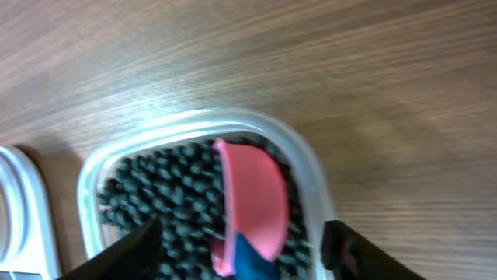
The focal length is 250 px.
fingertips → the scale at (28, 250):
0.338m
